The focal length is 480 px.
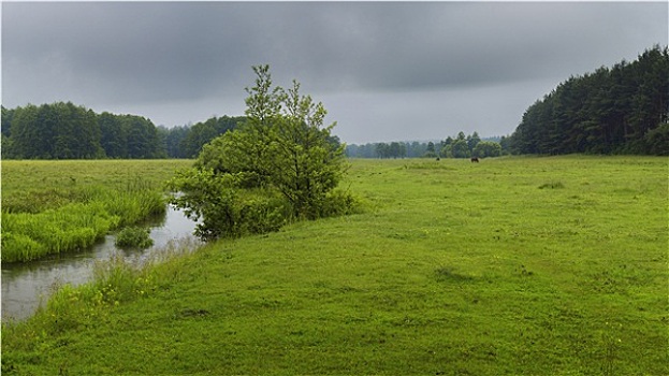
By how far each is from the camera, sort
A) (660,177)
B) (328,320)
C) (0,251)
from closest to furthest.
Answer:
(328,320), (0,251), (660,177)

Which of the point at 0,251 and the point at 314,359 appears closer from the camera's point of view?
the point at 314,359

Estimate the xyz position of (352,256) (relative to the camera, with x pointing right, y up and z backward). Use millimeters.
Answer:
(524, -1958, -13875)

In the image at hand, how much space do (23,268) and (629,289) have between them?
17.8 meters

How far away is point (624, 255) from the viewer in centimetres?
1353

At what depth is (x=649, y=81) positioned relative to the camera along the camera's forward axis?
247 ft

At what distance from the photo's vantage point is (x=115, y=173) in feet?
184

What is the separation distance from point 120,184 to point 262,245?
89.7ft

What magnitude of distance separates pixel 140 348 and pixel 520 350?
6.27 metres

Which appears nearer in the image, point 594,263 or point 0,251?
point 594,263

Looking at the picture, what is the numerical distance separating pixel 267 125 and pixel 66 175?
34.2m

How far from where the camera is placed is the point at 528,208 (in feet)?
74.0

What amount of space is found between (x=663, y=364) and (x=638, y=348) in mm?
490

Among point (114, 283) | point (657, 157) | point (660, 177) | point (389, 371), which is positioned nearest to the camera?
point (389, 371)

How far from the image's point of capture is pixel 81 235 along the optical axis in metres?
19.7

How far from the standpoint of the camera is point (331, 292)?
10633mm

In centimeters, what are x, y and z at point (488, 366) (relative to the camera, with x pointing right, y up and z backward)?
(231, -269, -727)

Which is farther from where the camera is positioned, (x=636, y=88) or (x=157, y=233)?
(x=636, y=88)

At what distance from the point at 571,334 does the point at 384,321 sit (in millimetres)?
3209

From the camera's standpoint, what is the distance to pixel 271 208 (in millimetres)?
23219

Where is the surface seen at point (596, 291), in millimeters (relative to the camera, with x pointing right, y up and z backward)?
(5680, -2246, -10477)

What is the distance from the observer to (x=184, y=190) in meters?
20.0

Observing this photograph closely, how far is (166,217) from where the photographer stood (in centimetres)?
2856
